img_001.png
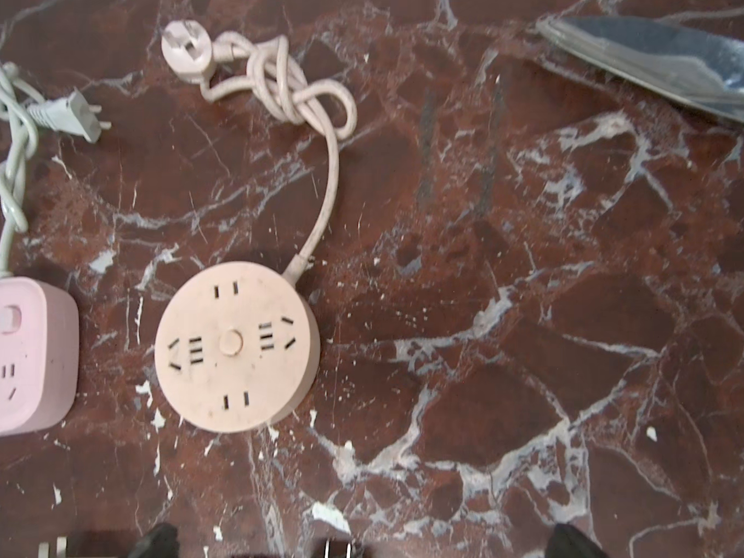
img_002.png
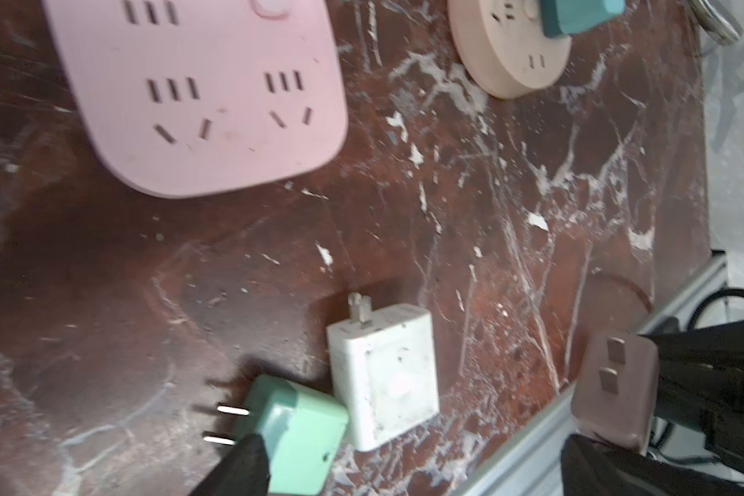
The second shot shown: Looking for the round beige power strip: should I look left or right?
Right.
